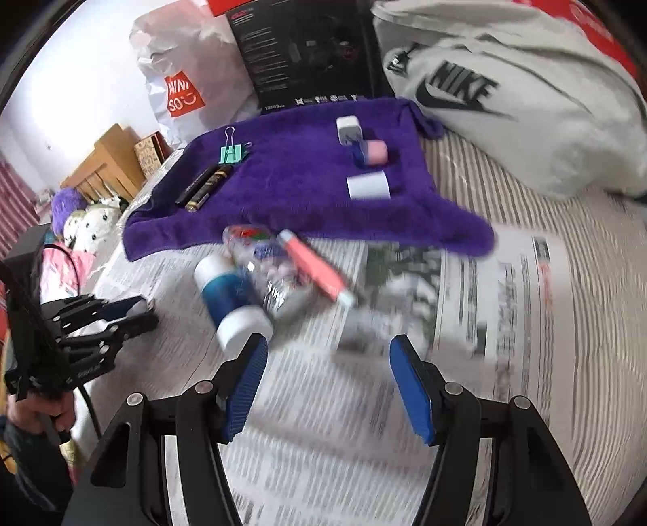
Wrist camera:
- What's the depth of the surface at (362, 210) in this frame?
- 6.5 inches
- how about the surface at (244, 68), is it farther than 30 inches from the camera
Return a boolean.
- false
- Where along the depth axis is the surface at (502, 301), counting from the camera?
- 5.5 inches
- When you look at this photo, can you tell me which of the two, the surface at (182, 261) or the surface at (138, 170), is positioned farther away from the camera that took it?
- the surface at (138, 170)
